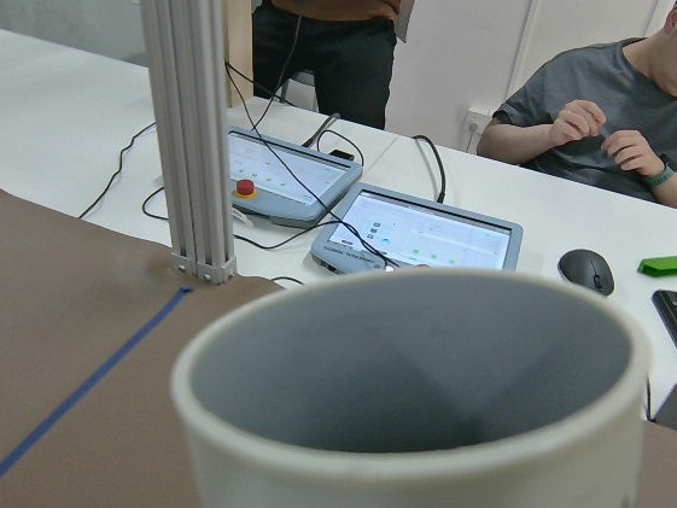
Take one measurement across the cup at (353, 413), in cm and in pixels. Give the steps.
Actual size ≈ 7.5 cm
Edges: (180, 413), (640, 413)
Size in the image = 640 − 180 = 460 px
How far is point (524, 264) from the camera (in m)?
0.897
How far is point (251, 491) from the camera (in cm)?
7.9
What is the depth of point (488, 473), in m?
0.073
